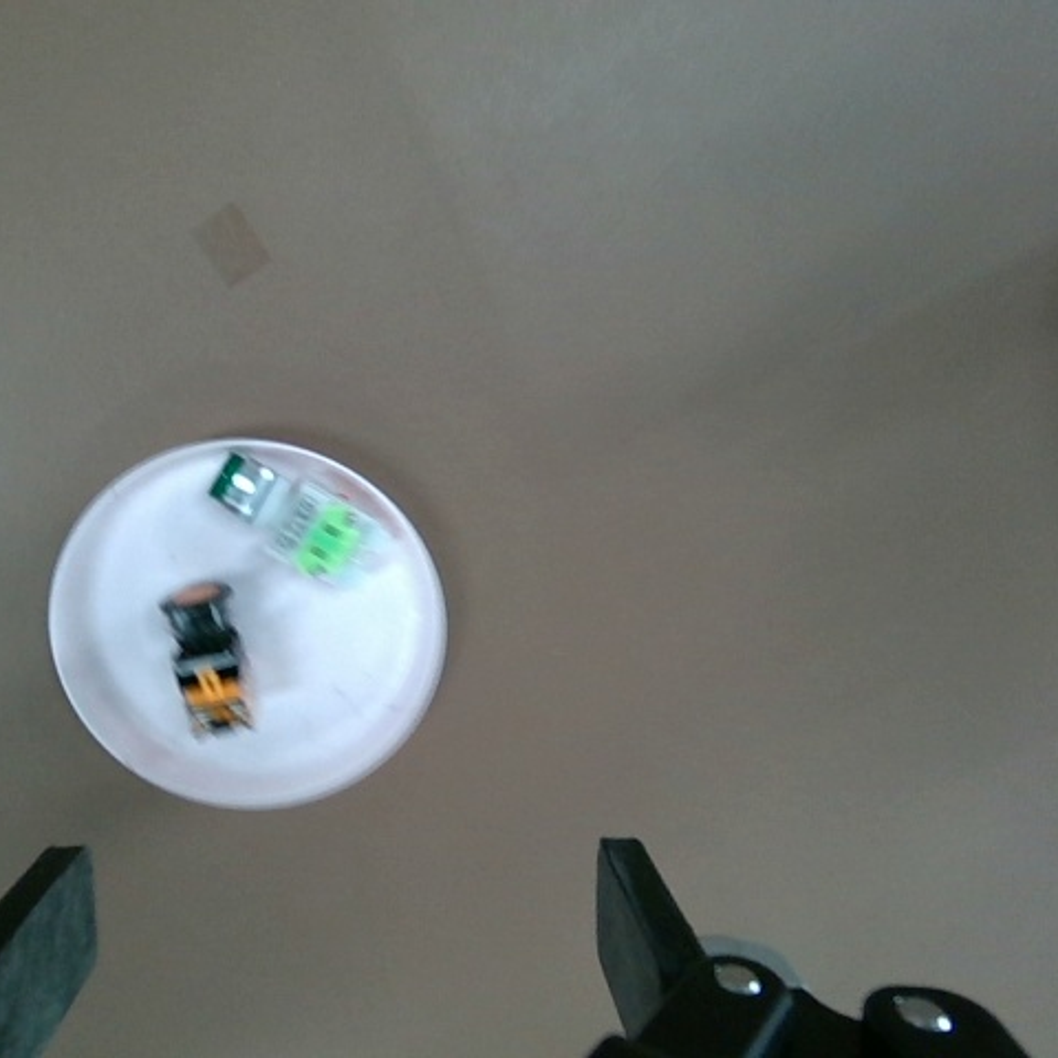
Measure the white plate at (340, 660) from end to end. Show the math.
Physical span ≈ 18.7 cm
Endpoints: (49, 623), (444, 623)
Apparent span = 444 - 49 = 395 px
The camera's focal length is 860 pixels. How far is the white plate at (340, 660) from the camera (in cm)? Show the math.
Distance from the camera = focal length · physical span / apparent span = 860 · 18.7 / 395 = 40.7 cm
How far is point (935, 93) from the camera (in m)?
0.39
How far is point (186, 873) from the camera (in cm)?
45.5
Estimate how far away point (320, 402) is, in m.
0.40
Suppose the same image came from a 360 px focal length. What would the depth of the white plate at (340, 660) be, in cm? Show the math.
Distance from the camera = focal length · physical span / apparent span = 360 · 18.7 / 395 = 17.0 cm
